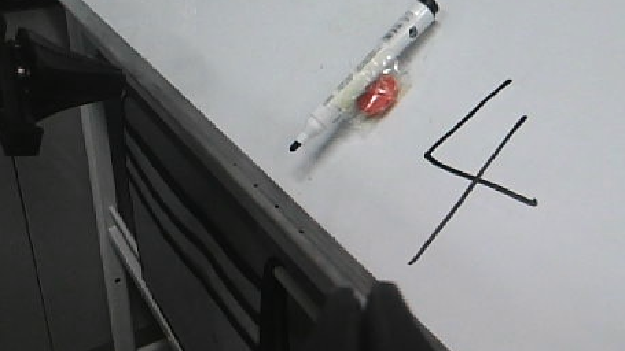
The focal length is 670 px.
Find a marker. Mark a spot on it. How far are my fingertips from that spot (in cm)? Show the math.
Where the fingertips would meet: at (370, 335), depth ≈ 11.7 cm
Marker: at (421, 15), depth ≈ 42.0 cm
Ahead = object depth - fingertip depth = 42.0 - 11.7 = 30.3 cm
Right of the fingertips ≈ 3.3 cm
Down from the fingertips ≈ -11.8 cm
Distance = sqrt(ahead^2 + right^2 + down^2) = sqrt(30.3^2 + 3.3^2 + (-11.8)^2) = 32.7 cm
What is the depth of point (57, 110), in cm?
45.9
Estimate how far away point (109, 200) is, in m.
1.17
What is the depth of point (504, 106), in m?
0.37
